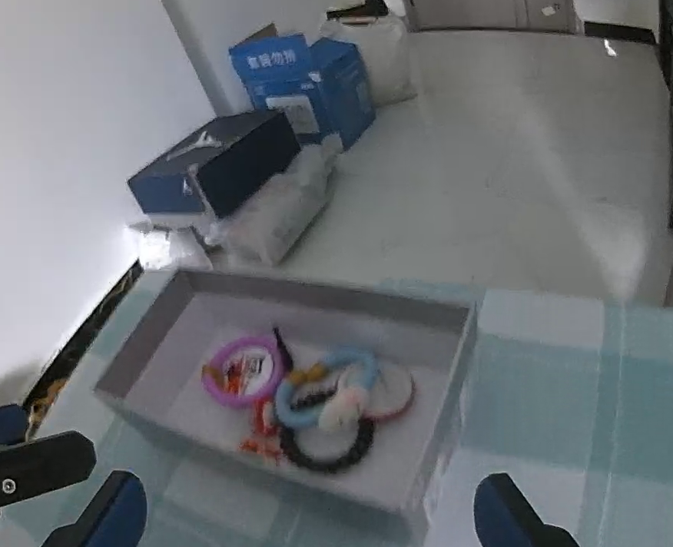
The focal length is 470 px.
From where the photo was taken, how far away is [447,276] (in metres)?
0.908

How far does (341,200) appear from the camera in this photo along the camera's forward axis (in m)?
1.188

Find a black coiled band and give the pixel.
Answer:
[329, 451]

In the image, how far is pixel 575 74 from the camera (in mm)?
1488

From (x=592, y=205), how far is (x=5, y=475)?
1107mm

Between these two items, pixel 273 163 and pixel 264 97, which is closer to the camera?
pixel 273 163

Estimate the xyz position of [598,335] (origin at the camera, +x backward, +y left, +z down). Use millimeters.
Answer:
(-238, -148, 30)

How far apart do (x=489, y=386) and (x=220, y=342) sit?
0.175 meters

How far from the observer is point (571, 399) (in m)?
0.217

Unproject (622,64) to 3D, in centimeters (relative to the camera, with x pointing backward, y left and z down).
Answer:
(-150.7, -112.9, -87.8)

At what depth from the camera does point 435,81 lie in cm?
164.5

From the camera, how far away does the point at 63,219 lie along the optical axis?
36.99 inches

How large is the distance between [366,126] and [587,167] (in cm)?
68.1

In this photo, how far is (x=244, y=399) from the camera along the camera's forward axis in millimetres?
256

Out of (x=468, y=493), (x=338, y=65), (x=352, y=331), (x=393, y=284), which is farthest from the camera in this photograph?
(x=338, y=65)

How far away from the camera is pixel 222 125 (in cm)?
116.7

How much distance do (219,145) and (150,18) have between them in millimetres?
433

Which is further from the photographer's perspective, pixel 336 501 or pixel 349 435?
pixel 349 435
